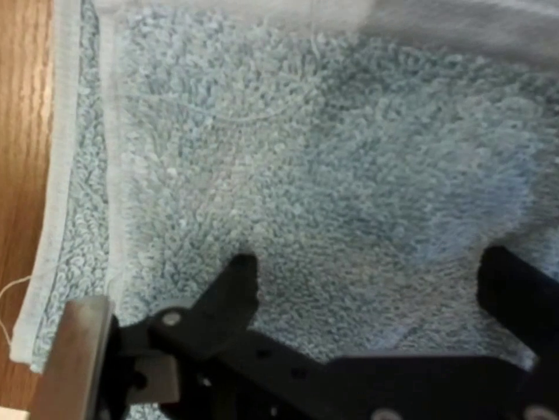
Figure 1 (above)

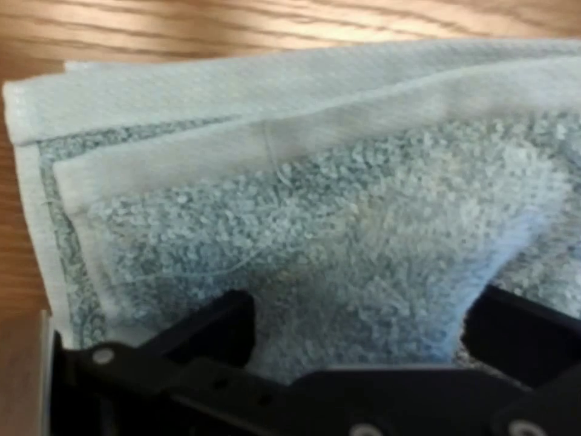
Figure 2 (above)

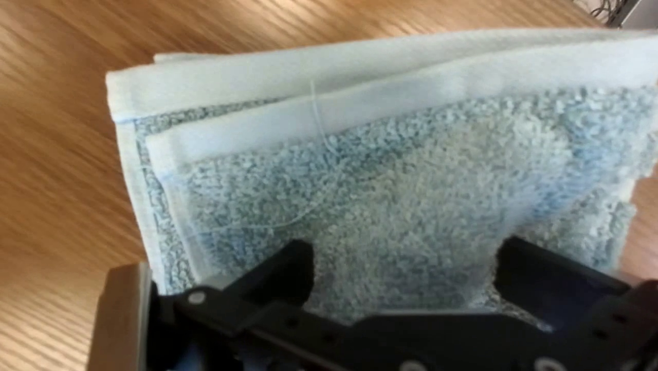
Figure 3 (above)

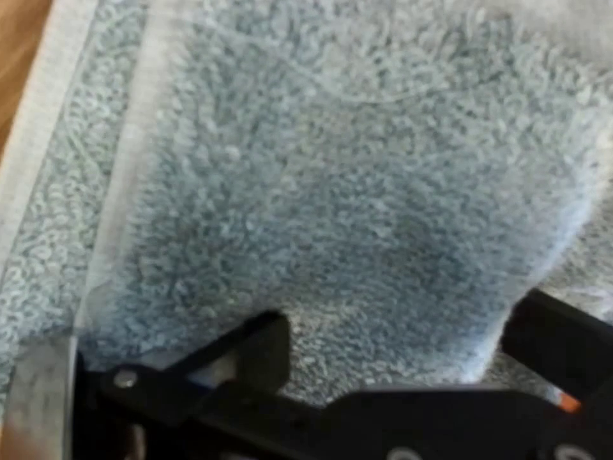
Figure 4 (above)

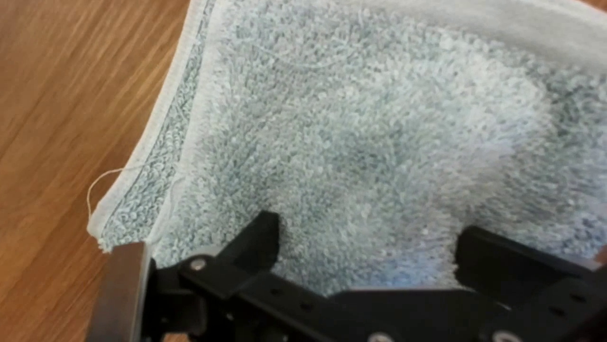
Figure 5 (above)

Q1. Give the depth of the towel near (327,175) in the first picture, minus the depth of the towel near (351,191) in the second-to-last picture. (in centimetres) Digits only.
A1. 2.1

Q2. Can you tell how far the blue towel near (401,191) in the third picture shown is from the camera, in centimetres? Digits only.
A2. 14.1

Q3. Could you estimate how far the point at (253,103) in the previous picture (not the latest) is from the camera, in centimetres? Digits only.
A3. 10.4

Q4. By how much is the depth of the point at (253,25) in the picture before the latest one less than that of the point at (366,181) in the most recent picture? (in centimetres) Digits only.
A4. 4.3

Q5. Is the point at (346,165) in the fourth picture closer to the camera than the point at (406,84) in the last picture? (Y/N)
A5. Y.

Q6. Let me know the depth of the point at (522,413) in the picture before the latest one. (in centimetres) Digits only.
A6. 8.4

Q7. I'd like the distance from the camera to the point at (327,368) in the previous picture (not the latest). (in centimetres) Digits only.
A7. 14.0

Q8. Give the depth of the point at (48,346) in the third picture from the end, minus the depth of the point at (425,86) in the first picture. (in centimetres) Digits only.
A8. 2.7

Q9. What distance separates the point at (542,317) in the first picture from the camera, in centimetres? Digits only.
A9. 11.6

